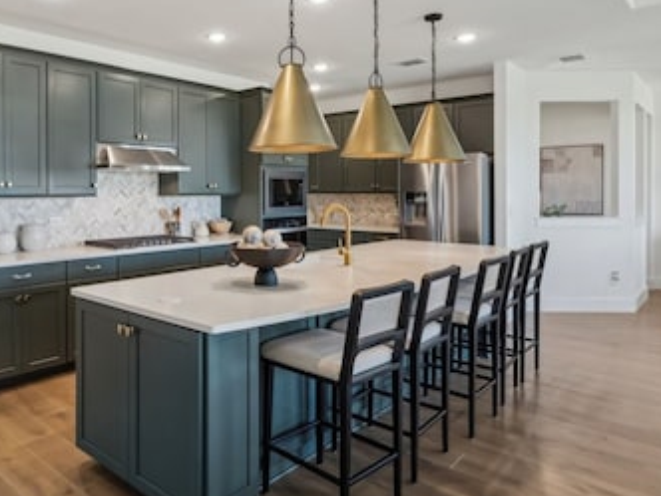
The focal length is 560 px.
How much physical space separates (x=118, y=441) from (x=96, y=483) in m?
0.28

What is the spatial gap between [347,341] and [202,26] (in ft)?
9.33

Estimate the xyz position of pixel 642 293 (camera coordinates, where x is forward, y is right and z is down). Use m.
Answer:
(7.28, 3.35, 0.46)

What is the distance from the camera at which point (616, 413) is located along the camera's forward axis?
3774 mm

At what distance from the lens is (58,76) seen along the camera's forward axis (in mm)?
3851

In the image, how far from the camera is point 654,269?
8.07 metres

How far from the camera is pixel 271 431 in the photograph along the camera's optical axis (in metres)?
2.61

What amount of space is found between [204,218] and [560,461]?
12.4ft

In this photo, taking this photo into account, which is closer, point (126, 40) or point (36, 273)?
point (36, 273)

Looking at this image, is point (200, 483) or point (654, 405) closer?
point (200, 483)

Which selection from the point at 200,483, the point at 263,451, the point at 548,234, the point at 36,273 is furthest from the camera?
the point at 548,234

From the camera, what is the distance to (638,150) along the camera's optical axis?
742 centimetres

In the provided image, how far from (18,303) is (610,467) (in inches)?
131

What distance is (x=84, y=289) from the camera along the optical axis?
7.81 ft

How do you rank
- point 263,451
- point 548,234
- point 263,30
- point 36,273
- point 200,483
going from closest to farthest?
1. point 200,483
2. point 263,451
3. point 36,273
4. point 263,30
5. point 548,234

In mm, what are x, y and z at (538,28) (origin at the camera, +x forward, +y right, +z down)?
(4565, 1518, -1676)

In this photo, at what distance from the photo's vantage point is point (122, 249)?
4024 mm

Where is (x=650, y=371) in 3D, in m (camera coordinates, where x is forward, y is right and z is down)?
(4.62, 2.14, 0.83)

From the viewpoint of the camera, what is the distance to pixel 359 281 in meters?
2.89

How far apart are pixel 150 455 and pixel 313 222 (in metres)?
5.31

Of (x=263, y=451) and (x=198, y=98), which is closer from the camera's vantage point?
(x=263, y=451)

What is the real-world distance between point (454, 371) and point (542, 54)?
10.5 feet

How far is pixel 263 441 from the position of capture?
2.48 metres
